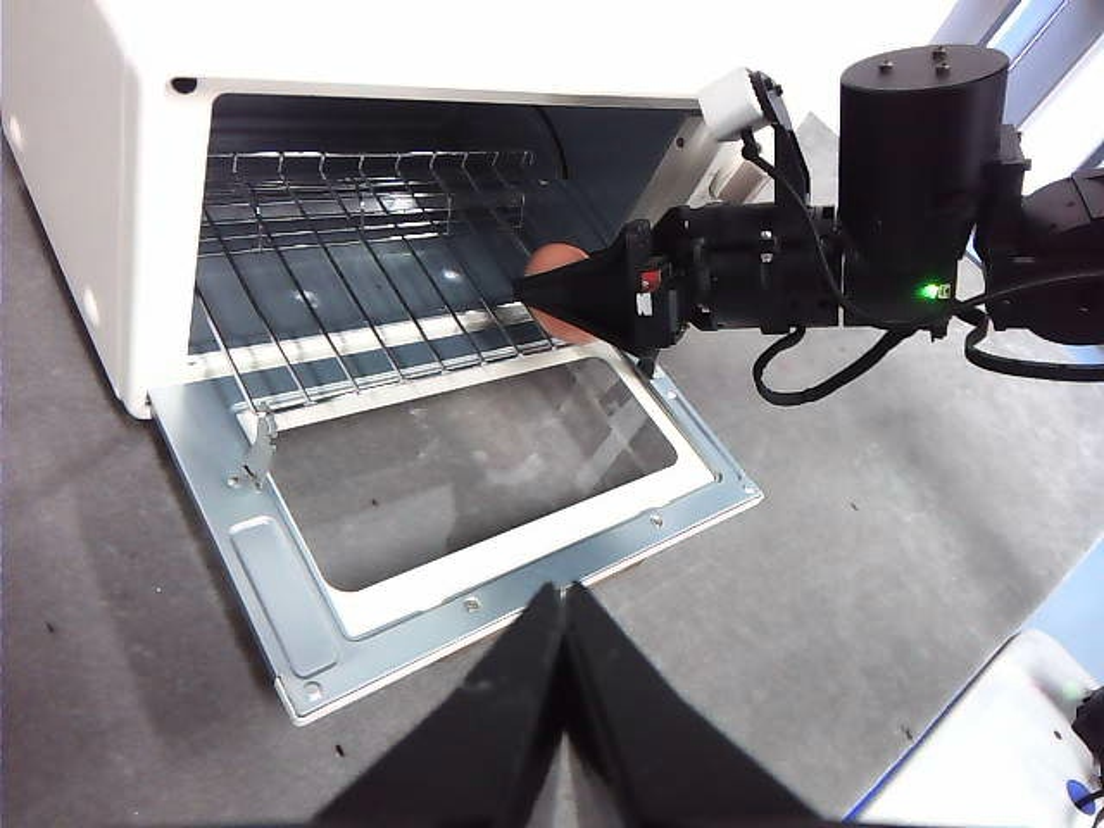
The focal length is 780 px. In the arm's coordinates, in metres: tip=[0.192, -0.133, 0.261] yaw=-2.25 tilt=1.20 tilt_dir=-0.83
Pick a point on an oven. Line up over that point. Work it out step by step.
Oven: pixel (123, 156)
Where the gripper would land: below the picture
Error right in the picture ~ -0.135 m
Error up in the picture ~ 0.184 m
Picture right, in the arm's axes = (cos(yaw), sin(yaw)) = (cos(-2.25), sin(-2.25)) = (-0.628, -0.778)
Picture up, in the arm's axes = (-sin(yaw), cos(yaw)) = (0.778, -0.628)
Move = error right * picture right + error up * picture up = -0.135 * (-0.628, -0.778) + 0.184 * (0.778, -0.628) = (0.228, -0.011) m
Goal = tip + move = (0.192, -0.133) + (0.228, -0.011) = (0.420, -0.144) m
Distance to move = sqrt(0.228**2 + (-0.011)**2) = 0.228 m
Lined up already (within 0.02 m)? 0.228 >= 0.02, so no
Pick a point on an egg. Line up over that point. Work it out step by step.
Egg: pixel (552, 263)
Where the gripper would land: below the picture
Error right in the picture ~ 0.041 m
Error up in the picture ~ 0.314 m
Picture right, in the arm's axes = (cos(yaw), sin(yaw)) = (cos(-2.25), sin(-2.25)) = (-0.628, -0.778)
Picture up, in the arm's axes = (-sin(yaw), cos(yaw)) = (0.778, -0.628)
Move = error right * picture right + error up * picture up = 0.041 * (-0.628, -0.778) + 0.314 * (0.778, -0.628) = (0.219, -0.229) m
Goal = tip + move = (0.192, -0.133) + (0.219, -0.229) = (0.411, -0.362) m
Distance to move = sqrt(0.219**2 + (-0.229)**2) = 0.317 m
Lined up already (within 0.02 m)? 0.317 >= 0.02, so no
